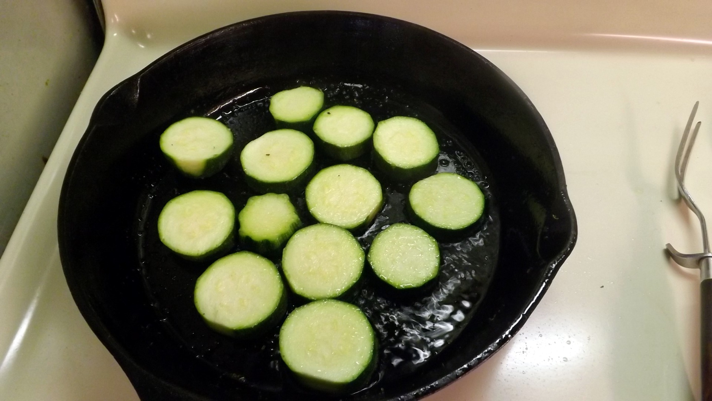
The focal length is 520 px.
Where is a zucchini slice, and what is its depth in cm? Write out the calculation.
Position in the image: (329, 346)
Opposite edges: (285, 319), (372, 372)
Size in pixels = sqrt((372 - 285)^2 + (372 - 319)^2) = 102 px
Real size: about 4.9 cm
Distance = focal length * real size / size in pixels = 520 * 4.9 / 102 = 25.0 cm
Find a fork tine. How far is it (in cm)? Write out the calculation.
Position in the image: (685, 147)
Opposite edges: (678, 184), (696, 101)
Size in pixels = sqrt((696 - 678)^2 + (184 - 101)^2) = 85 px
Real size: about 5.4 cm
Distance = focal length * real size / size in pixels = 520 * 5.4 / 85 = 33.0 cm
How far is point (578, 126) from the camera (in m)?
0.35
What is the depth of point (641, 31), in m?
0.39
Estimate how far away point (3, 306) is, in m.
0.26
